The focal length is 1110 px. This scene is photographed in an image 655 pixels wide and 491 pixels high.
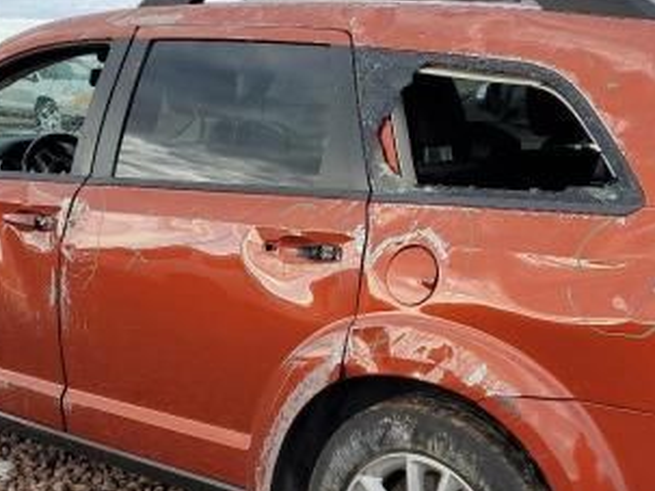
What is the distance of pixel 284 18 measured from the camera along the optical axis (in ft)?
10.6

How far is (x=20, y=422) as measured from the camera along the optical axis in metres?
3.74

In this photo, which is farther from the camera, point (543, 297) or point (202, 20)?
point (202, 20)

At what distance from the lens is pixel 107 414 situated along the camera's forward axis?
3426 millimetres

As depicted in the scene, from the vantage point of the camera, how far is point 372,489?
2808mm

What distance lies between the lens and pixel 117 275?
330cm

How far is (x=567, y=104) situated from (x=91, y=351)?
166 centimetres

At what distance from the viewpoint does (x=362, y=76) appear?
9.76ft

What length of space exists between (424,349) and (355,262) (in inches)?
12.4

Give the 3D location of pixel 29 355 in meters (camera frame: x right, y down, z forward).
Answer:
(-0.98, 0.36, 3.65)

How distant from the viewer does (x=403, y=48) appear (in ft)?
9.57

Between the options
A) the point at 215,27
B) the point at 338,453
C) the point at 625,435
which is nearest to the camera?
the point at 625,435

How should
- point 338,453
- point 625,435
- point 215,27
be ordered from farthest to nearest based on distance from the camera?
1. point 215,27
2. point 338,453
3. point 625,435

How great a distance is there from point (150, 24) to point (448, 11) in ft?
3.56

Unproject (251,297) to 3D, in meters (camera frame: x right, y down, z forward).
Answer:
(-0.20, 0.14, 3.00)

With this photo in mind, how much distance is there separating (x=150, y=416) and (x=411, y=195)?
111cm

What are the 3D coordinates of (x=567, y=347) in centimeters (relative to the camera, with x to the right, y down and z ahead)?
(53, 23, 245)

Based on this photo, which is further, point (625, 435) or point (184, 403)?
point (184, 403)

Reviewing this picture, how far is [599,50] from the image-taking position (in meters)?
2.61

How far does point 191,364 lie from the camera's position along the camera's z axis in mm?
3177

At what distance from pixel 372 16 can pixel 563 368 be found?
113 cm

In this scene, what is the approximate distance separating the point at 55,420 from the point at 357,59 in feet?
5.12

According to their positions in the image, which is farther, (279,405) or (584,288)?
(279,405)
